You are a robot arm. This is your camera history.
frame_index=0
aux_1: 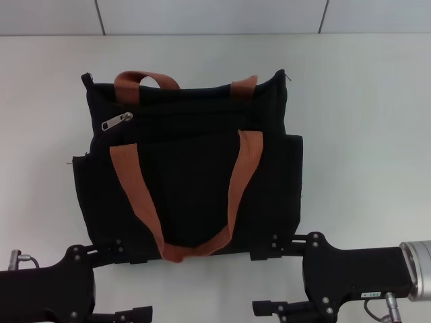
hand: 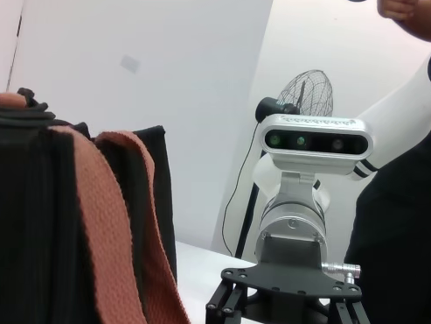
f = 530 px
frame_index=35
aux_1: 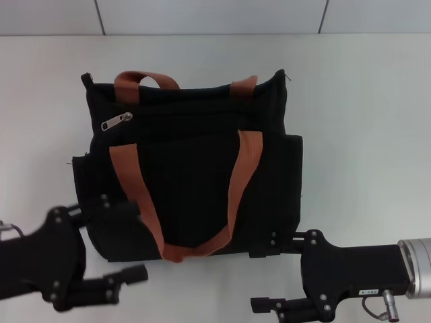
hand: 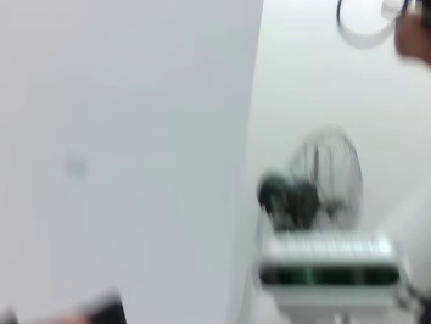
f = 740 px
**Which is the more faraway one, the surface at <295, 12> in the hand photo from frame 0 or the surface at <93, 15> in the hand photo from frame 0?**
I'd go with the surface at <295, 12> in the hand photo from frame 0.

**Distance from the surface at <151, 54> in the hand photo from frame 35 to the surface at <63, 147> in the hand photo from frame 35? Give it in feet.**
About 0.5 ft, straight-line.

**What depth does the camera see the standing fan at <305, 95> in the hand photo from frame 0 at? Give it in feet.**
The depth is 8.4 ft.

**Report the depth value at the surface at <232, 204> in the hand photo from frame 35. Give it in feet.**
Looks like 2.9 ft.

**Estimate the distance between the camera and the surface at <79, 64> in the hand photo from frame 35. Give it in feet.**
Roughly 3.0 ft.

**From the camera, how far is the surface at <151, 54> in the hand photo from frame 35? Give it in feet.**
I'd say 2.9 ft.

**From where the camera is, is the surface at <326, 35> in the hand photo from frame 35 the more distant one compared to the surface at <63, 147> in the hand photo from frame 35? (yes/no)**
Yes.

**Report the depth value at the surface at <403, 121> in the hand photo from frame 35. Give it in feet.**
It's about 8.4 ft away.

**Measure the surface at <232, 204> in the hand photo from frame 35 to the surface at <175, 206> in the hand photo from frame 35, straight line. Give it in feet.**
About 0.2 ft.

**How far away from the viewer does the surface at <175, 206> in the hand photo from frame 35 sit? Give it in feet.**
Depth: 2.9 ft.

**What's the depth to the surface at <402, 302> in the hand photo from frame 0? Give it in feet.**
Somewhere near 3.6 ft.

